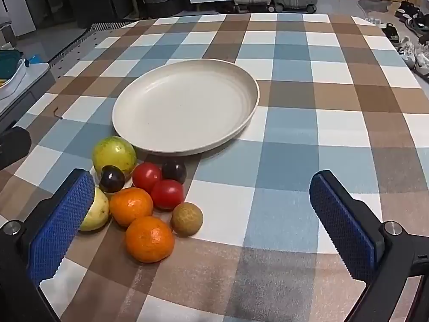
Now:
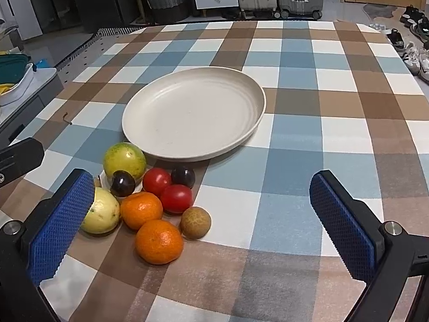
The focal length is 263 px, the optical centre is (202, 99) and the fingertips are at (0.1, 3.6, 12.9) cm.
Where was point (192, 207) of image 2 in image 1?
[184, 203]
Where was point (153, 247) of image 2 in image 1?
[142, 245]
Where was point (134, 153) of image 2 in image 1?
[123, 148]
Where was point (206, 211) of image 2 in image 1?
[197, 207]
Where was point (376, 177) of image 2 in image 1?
[373, 171]
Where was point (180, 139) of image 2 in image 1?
[171, 133]
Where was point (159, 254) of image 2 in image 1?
[148, 252]
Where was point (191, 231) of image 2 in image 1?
[182, 228]
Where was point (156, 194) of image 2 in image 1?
[146, 189]
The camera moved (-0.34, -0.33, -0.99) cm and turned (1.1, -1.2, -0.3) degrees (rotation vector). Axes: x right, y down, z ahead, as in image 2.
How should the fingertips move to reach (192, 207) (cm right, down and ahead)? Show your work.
Same point in image 1: (184, 203)
Lens distortion: small
Without the rotation = (184, 203) rotated by (-1.1, 1.2, 0.3) degrees = (189, 209)
Shift in x = 189 − 192 = -3 px, too small to triangulate
Estimated depth ≈ 25.1 cm
Right of the camera ≈ -0.9 cm
Down from the camera ≈ 11.0 cm
Offset = (right, down, depth) − fingertips = (-0.9, 11.0, 25.1) − (0.1, 3.6, 12.9) = (-1.0, 7.4, 12.2) cm
Between the fingers? no
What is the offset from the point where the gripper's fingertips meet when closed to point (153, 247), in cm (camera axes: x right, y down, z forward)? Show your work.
Same point in image 1: (142, 245)
Lens distortion: too large to triangulate
Estimated depth ≈ 21.0 cm
Right of the camera ≈ -4.5 cm
Down from the camera ≈ 13.5 cm
Offset = (right, down, depth) − fingertips = (-4.5, 13.5, 21.0) − (0.1, 3.6, 12.9) = (-4.6, 9.9, 8.1) cm
Between the fingers? no
